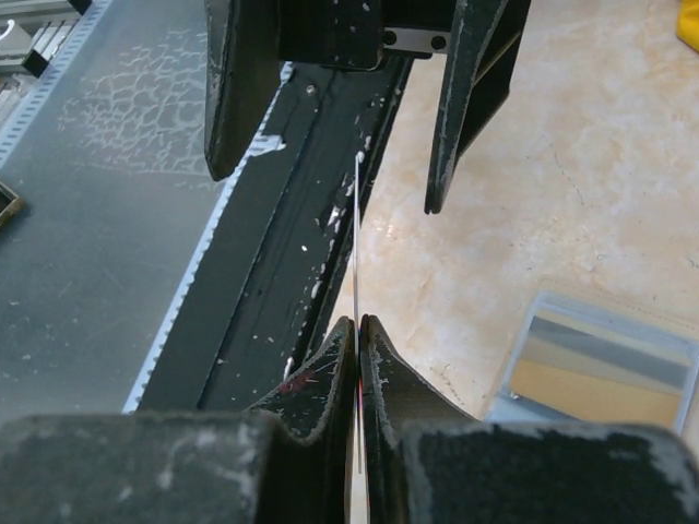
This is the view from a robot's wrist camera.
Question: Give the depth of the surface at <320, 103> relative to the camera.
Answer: ~17.8 inches

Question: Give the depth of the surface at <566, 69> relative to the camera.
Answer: ~15.0 inches

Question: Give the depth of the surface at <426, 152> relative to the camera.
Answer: ~15.4 inches

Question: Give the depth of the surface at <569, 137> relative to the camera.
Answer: ~13.9 inches

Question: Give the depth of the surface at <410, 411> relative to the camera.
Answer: ~3.1 inches

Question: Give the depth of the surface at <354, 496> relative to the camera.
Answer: ~11.6 inches

